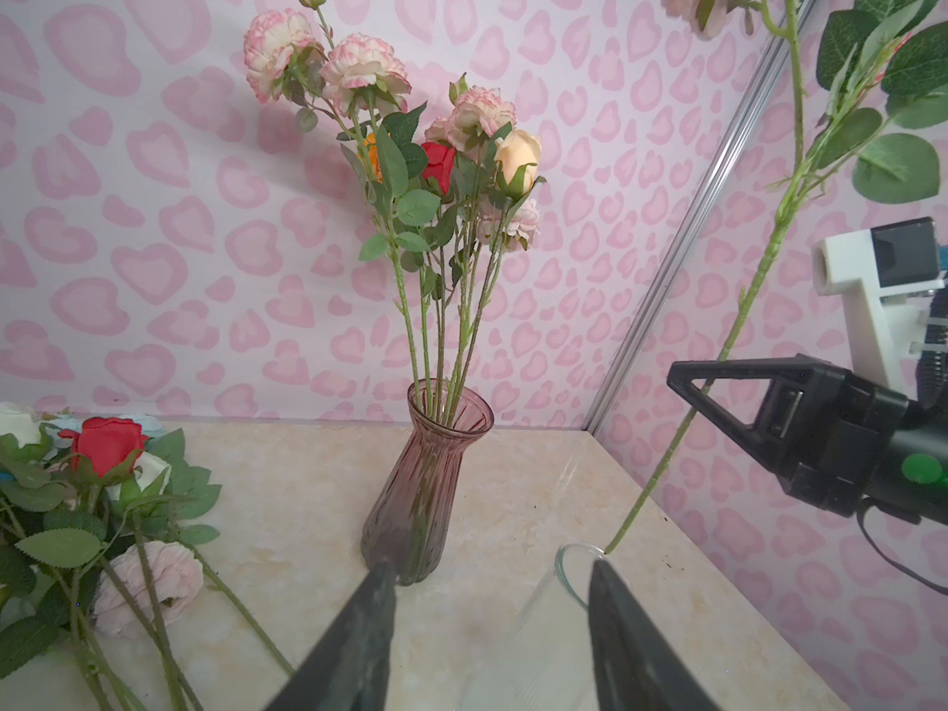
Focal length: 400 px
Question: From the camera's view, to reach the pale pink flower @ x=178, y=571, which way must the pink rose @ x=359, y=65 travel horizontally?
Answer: left

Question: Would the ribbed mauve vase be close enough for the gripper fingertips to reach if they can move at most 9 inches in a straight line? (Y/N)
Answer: N

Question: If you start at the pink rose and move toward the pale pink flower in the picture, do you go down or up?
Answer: down

